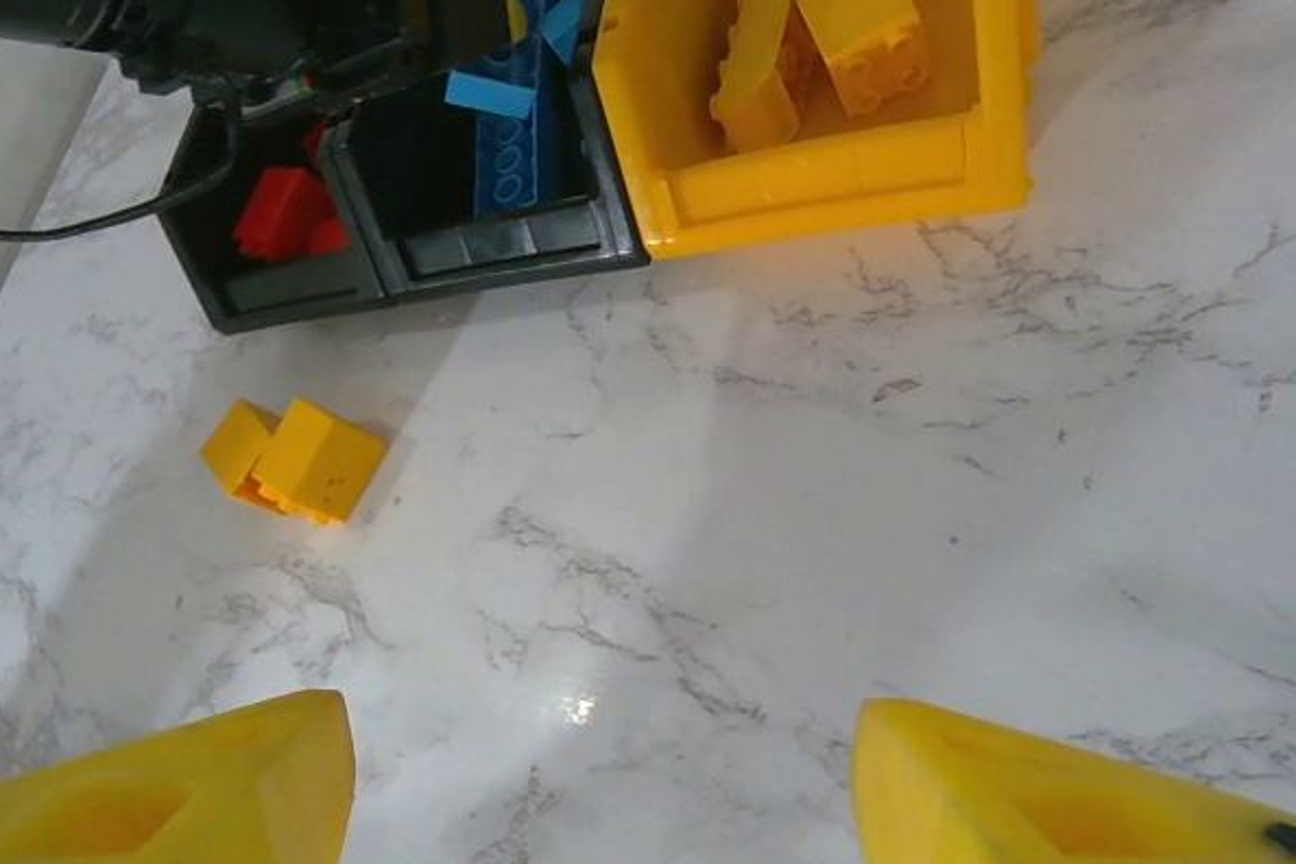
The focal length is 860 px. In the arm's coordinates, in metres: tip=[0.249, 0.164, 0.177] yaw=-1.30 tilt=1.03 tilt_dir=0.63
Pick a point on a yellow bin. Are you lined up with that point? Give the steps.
Yellow bin: pixel (939, 151)
Going straight down, the gripper lands at: (927, 818)
Gap right in the image ≈ 0.042 m
Gap up in the image ≈ 0.168 m
Image right, in the arm's axes = (cos(yaw), sin(yaw)) = (cos(-1.30), sin(-1.30)) = (0.267, -0.964)
Image up, in the arm's axes = (-sin(yaw), cos(yaw)) = (0.964, 0.267)
Move = gap right × image right + gap up × image up = 0.042 × (0.267, -0.964) + 0.168 × (0.964, 0.267) = (0.173, 0.004) m
New position = tip + move = (0.249, 0.164) + (0.173, 0.004) = (0.422, 0.168) m
Length of the move = √(0.173² + 0.004²) = 0.173 m
Lined up (within 0.02 m)? 0.173 ≥ 0.02, so no
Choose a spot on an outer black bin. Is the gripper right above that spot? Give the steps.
Outer black bin: pixel (402, 156)
Going straight down, the gripper lands at: (927, 818)
Gap right in the image ≈ -0.154 m
Gap up in the image ≈ 0.250 m
Image right, in the arm's axes = (cos(yaw), sin(yaw)) = (cos(-1.30), sin(-1.30)) = (0.267, -0.964)
Image up, in the arm's axes = (-sin(yaw), cos(yaw)) = (0.964, 0.267)
Move = gap right × image right + gap up × image up = -0.154 × (0.267, -0.964) + 0.250 × (0.964, 0.267) = (0.200, 0.215) m
New position = tip + move = (0.249, 0.164) + (0.200, 0.215) = (0.449, 0.379) m
Length of the move = √(0.200² + 0.215²) = 0.294 m
Lined up (within 0.02 m)? 0.294 ≥ 0.02, so no
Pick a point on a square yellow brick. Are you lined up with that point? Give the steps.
Square yellow brick: pixel (319, 465)
Going straight down, the gripper lands at: (927, 818)
Gap right in the image ≈ -0.207 m
Gap up in the image ≈ 0.133 m
Image right, in the arm's axes = (cos(yaw), sin(yaw)) = (cos(-1.30), sin(-1.30)) = (0.267, -0.964)
Image up, in the arm's axes = (-sin(yaw), cos(yaw)) = (0.964, 0.267)
Move = gap right × image right + gap up × image up = -0.207 × (0.267, -0.964) + 0.133 × (0.964, 0.267) = (0.073, 0.235) m
New position = tip + move = (0.249, 0.164) + (0.073, 0.235) = (0.322, 0.399) m
Length of the move = √(0.073² + 0.235²) = 0.246 m
Lined up (within 0.02 m)? 0.246 ≥ 0.02, so no
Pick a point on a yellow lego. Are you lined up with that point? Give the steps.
Yellow lego: pixel (856, 7)
Going straight down, the gripper lands at: (927, 818)
Gap right in the image ≈ 0.029 m, after correcting for the viewing angle (in raw pixels, the point is left of the landing spot)
Gap up in the image ≈ 0.243 m
Image right, in the arm's axes = (cos(yaw), sin(yaw)) = (cos(-1.30), sin(-1.30)) = (0.267, -0.964)
Image up, in the arm's axes = (-sin(yaw), cos(yaw)) = (0.964, 0.267)
Move = gap right × image right + gap up × image up = 0.029 × (0.267, -0.964) + 0.243 × (0.964, 0.267) = (0.242, 0.037) m
New position = tip + move = (0.249, 0.164) + (0.242, 0.037) = (0.491, 0.201) m
Length of the move = √(0.242² + 0.037²) = 0.245 m
Lined up (within 0.02 m)? 0.245 ≥ 0.02, so no
